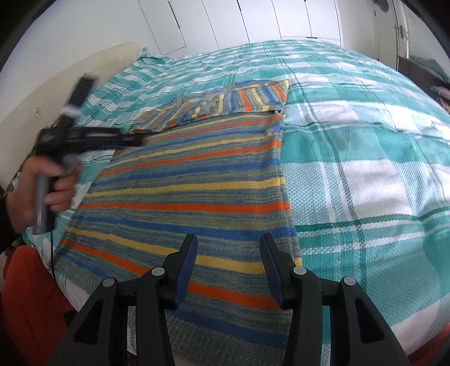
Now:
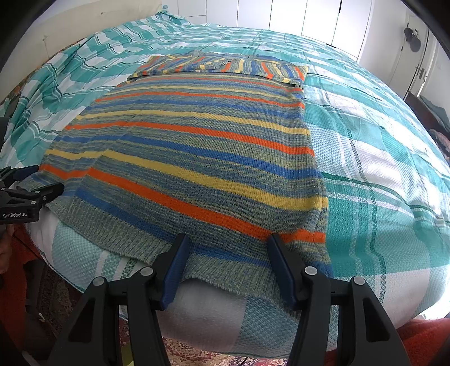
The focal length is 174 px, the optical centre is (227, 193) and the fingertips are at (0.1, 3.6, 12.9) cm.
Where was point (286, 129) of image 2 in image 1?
[258, 184]
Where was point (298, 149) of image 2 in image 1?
[270, 206]
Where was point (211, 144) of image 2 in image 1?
[188, 220]
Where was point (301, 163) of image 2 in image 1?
[273, 222]
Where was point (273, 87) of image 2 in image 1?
[250, 125]
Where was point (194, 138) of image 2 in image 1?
[174, 216]
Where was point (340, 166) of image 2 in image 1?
[323, 208]
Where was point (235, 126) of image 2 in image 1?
[208, 196]
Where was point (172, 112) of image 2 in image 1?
[156, 188]
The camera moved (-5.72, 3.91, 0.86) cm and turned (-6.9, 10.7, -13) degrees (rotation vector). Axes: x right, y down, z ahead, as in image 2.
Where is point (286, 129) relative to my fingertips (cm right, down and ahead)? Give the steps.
In image 1: (258, 184)
Lens distortion: too large to triangulate
Depth by eye ~ 16.2 cm
Right of the camera ~ 6.1 cm
Down from the camera ~ -6.5 cm
Offset = (right, down, depth) - fingertips = (6.1, -6.5, 16.2) - (0.1, 3.6, 12.9) = (6.0, -10.1, 3.3) cm
Is that point where the fingertips would close? no
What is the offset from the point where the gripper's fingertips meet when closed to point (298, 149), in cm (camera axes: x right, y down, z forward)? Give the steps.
In image 1: (270, 206)
Lens distortion: too large to triangulate
Depth by eye ~ 14.8 cm
Right of the camera ~ 6.6 cm
Down from the camera ~ -4.1 cm
Offset = (right, down, depth) - fingertips = (6.6, -4.1, 14.8) - (0.1, 3.6, 12.9) = (6.5, -7.7, 1.9) cm
Is that point where the fingertips would close? no
